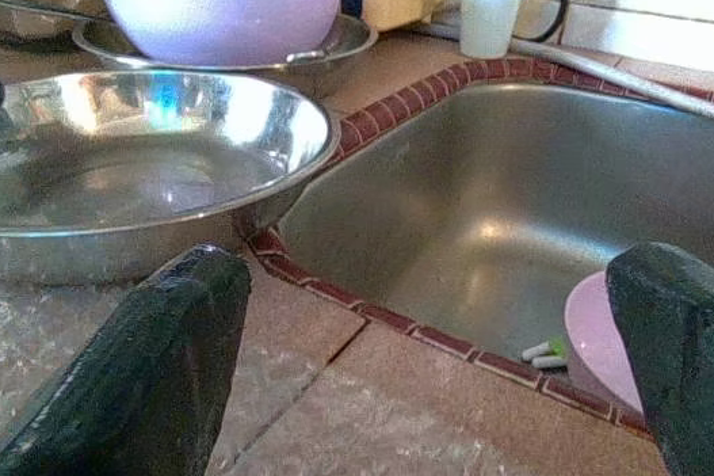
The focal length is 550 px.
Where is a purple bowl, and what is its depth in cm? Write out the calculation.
Location: (229, 7)
Edges: (109, 9), (338, 9)
Apparent size = 338 − 109 = 229 px
True size ≈ 12.4 cm
Distance from the camera = focal length × true size / apparent size = 550 × 12.4 / 229 = 29.8 cm
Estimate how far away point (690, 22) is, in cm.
42.5
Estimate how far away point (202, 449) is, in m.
0.08
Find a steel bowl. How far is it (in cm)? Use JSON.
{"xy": [96, 175], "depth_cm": 23.3}
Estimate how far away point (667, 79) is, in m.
0.40
